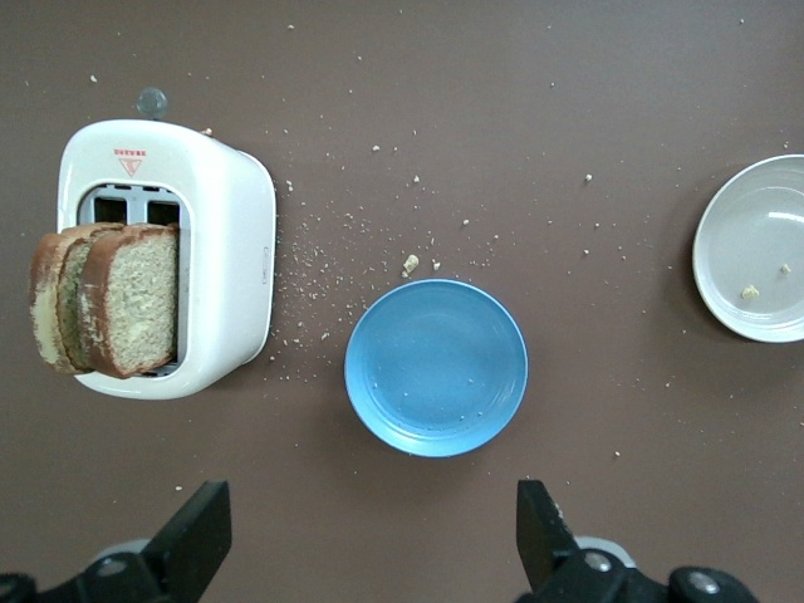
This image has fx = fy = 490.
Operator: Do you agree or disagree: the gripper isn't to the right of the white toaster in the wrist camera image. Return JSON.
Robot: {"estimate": "disagree"}
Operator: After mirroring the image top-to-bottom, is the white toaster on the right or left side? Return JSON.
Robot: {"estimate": "left"}
